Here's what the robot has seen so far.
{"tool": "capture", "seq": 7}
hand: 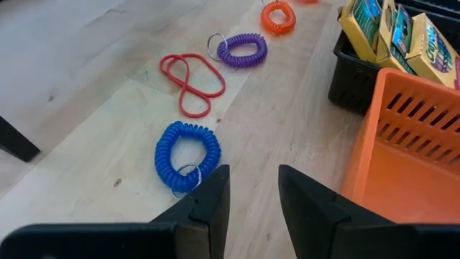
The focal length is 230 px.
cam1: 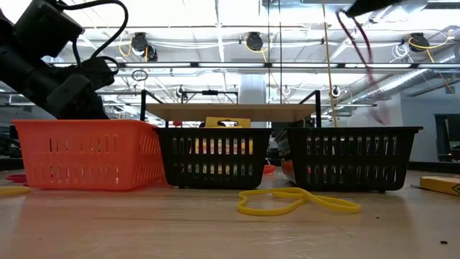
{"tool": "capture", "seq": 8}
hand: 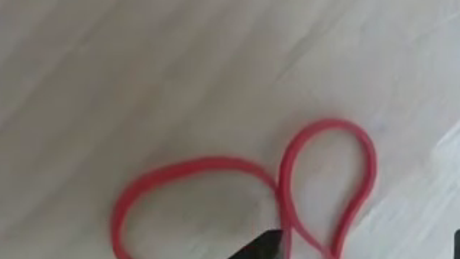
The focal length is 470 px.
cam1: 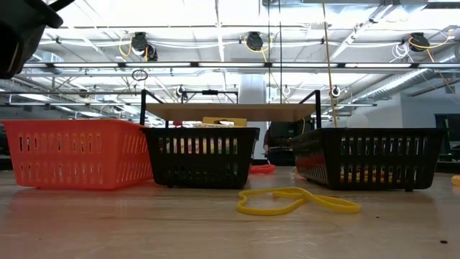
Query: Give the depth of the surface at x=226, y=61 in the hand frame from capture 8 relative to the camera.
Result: 3.8 inches
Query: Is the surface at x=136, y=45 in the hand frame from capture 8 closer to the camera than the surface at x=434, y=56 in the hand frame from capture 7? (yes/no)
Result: yes
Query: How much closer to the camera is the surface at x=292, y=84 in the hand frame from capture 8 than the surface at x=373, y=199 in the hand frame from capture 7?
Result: 2.1 inches
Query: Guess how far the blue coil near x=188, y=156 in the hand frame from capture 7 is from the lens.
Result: 6.5 inches
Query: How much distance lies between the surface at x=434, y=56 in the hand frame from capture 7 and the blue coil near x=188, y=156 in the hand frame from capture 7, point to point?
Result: 7.6 inches
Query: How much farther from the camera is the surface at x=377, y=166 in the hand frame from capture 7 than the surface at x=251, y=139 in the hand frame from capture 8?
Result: 2.6 inches
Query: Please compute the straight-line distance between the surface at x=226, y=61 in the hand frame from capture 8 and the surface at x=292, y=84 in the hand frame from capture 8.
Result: 0.6 inches
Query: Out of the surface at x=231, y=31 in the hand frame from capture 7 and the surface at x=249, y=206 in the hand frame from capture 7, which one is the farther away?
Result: the surface at x=231, y=31 in the hand frame from capture 7
